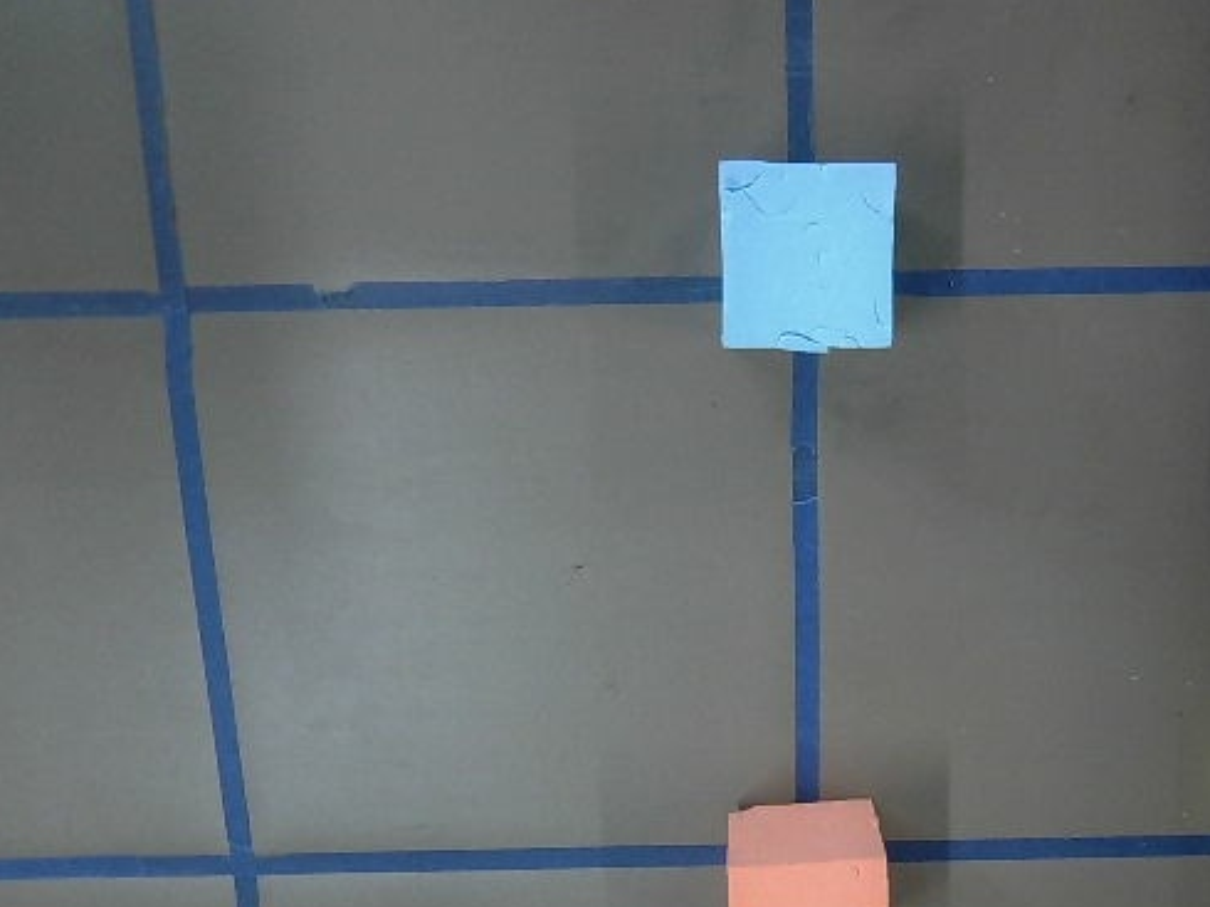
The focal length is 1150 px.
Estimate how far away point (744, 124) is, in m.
0.432
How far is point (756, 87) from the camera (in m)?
0.430
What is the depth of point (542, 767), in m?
0.488
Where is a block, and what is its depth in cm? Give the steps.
Position in the image: (808, 228)
Opposite edges: (804, 349), (807, 164)
Size in pixels = sqrt((807 - 804)^2 + (349 - 164)^2) = 185 px
Actual size ≈ 6.0 cm
Distance from the camera = focal length * actual size / size in pixels = 1150 * 6.0 / 185 = 37.3 cm
